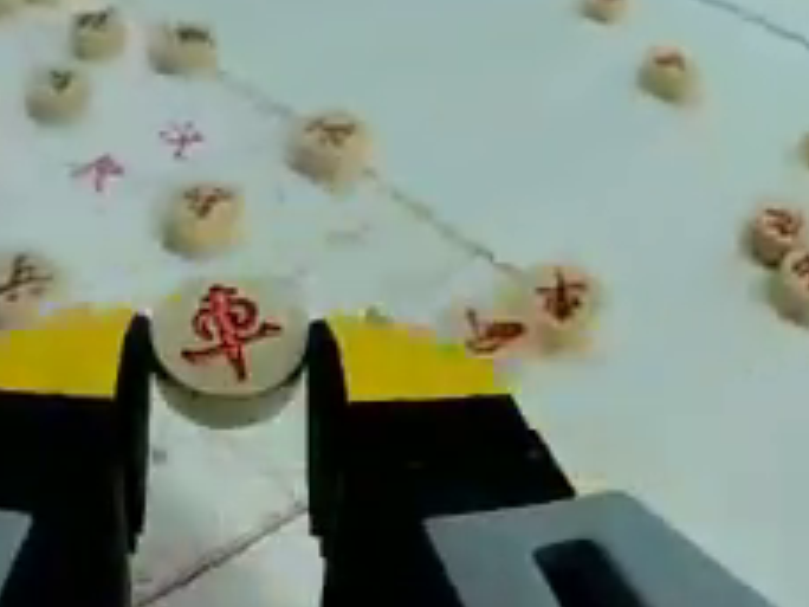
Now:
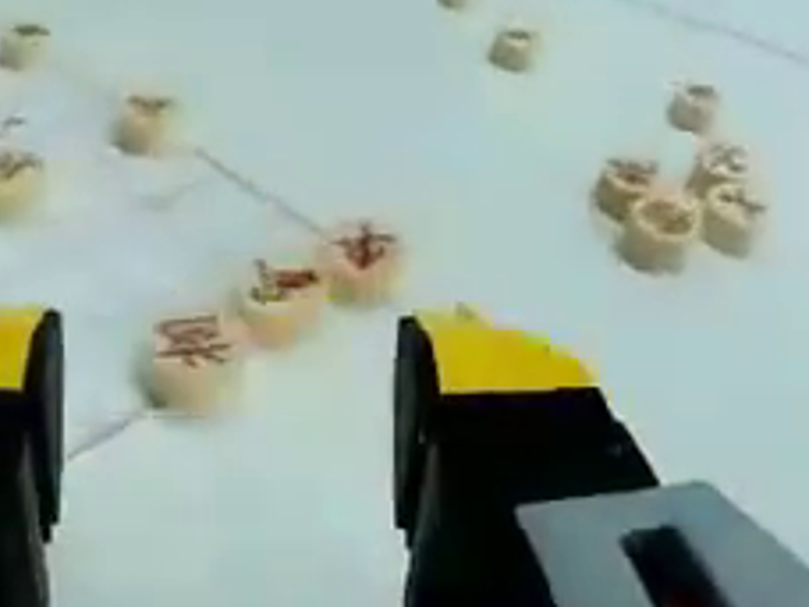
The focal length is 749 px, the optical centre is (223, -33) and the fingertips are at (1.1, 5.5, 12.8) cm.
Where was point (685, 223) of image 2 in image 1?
out of view
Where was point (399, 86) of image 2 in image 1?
[556, 109]
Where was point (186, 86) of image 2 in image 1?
[365, 103]
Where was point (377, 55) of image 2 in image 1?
[531, 72]
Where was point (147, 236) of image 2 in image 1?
[344, 275]
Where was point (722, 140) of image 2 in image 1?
out of view
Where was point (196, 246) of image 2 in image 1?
[392, 288]
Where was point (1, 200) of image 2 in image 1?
[197, 235]
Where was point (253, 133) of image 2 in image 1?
[432, 151]
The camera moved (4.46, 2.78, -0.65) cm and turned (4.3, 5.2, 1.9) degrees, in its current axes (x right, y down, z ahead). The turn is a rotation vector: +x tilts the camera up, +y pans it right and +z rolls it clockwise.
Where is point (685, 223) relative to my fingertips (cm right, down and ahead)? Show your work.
In image 1: out of view, so can't triangulate
Depth ≈ 19.3 cm
Right of the camera ≈ 14.5 cm
Down from the camera ≈ 8.1 cm
Offset = (right, down, depth) − fingertips = (14.5, 8.1, 19.3) − (1.1, 5.5, 12.8) = (13.4, 2.6, 6.5) cm
Would closing now pinch that exact spot? no
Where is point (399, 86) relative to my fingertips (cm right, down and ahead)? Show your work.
In image 1: (556, 109)
Lens distortion: too large to triangulate
Depth ≈ 30.4 cm
Right of the camera ≈ 7.3 cm
Down from the camera ≈ 5.0 cm
Offset = (right, down, depth) − fingertips = (7.3, 5.0, 30.4) − (1.1, 5.5, 12.8) = (6.2, -0.5, 17.6) cm
Would closing now pinch that exact spot? no
